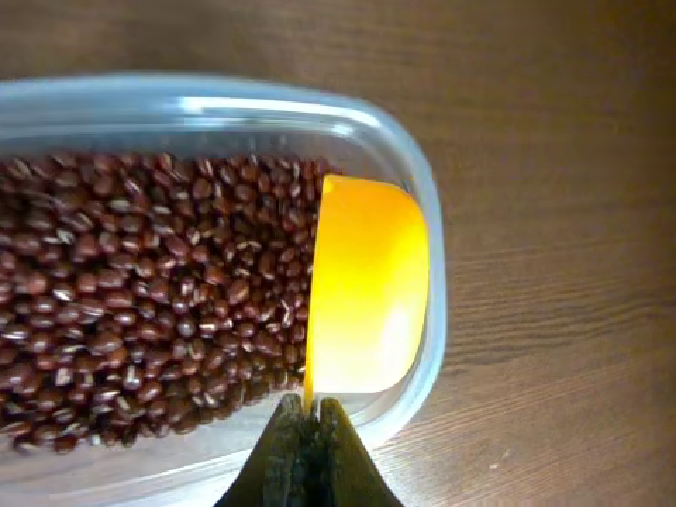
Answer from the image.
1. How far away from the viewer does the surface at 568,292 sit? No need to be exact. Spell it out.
Thirty-one centimetres.
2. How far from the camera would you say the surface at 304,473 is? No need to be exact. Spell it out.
Seven centimetres.
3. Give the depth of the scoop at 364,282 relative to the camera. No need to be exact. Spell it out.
Nine centimetres.
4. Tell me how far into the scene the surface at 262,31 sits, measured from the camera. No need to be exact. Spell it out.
Twenty-one centimetres.
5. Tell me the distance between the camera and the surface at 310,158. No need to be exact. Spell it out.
Seventeen centimetres.
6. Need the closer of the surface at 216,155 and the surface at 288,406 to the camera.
The surface at 288,406.
